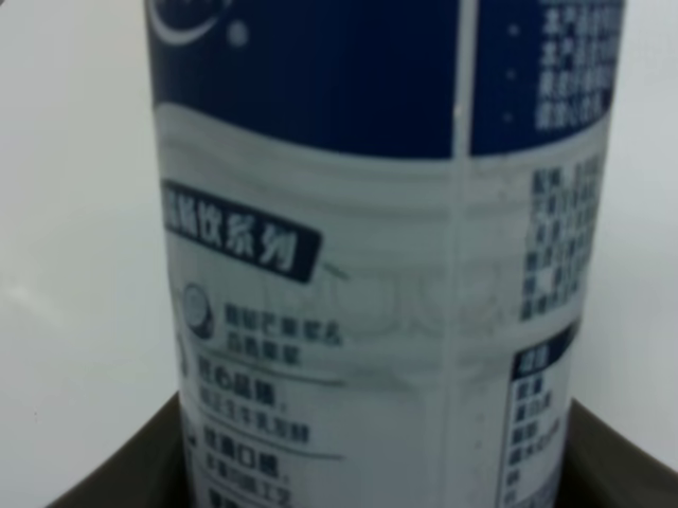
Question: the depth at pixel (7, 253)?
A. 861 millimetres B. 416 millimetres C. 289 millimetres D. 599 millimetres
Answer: B

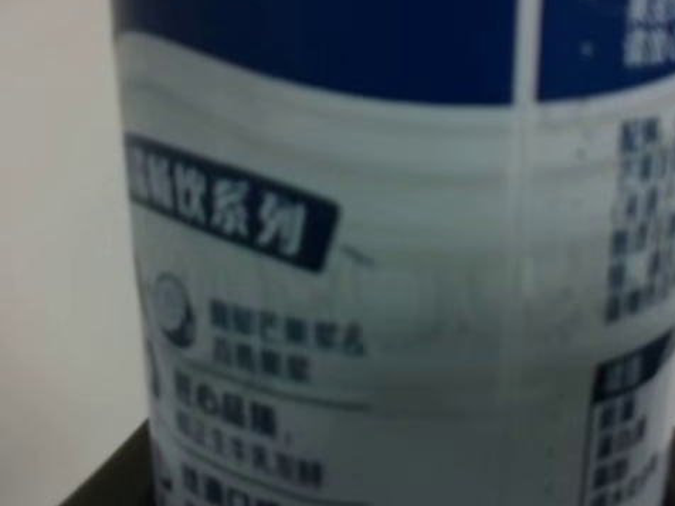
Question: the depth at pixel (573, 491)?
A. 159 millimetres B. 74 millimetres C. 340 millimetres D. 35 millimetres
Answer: B

